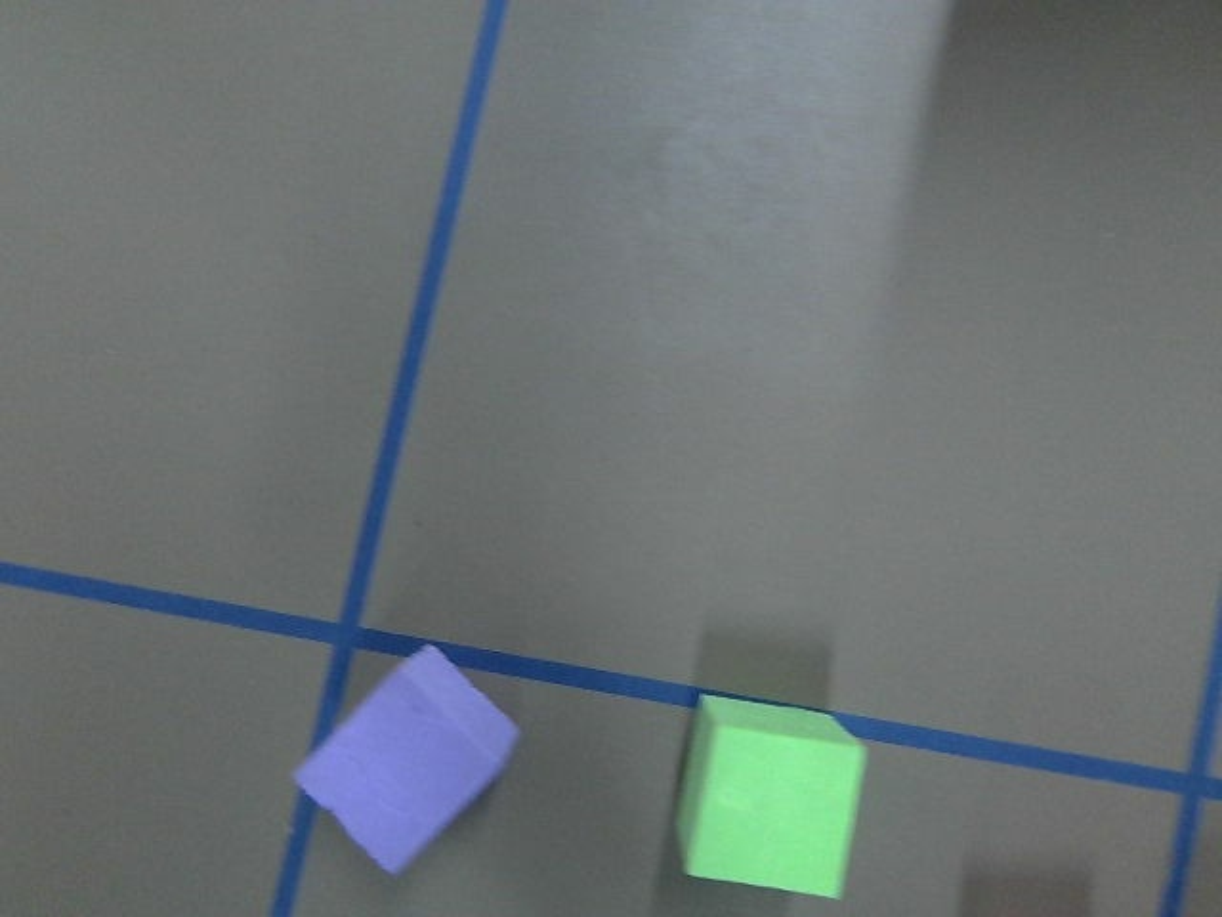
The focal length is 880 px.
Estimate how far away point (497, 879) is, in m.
0.41
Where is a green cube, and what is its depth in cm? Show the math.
Location: (774, 772)
Edges: (685, 782), (856, 810)
Size in the image = sqrt((856 - 685)**2 + (810 - 782)**2) = 173 px
True size ~ 7.0 cm
Depth = focal length * true size / size in the image = 880 * 7.0 / 173 = 35.6 cm
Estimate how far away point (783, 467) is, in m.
0.41
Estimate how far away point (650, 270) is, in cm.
41.8
